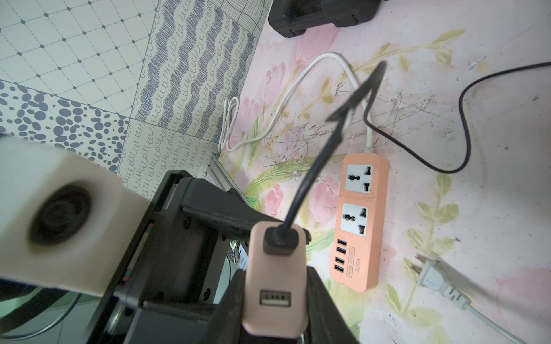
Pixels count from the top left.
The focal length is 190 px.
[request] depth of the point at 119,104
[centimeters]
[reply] 50.7 cm
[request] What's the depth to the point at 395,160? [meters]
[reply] 0.252 m
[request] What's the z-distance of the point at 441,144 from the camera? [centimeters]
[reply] 21.8 cm
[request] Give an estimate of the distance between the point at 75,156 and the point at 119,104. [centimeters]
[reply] 56.9 cm
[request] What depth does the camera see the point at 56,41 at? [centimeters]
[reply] 41.0 cm
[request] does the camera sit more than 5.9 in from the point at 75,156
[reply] No
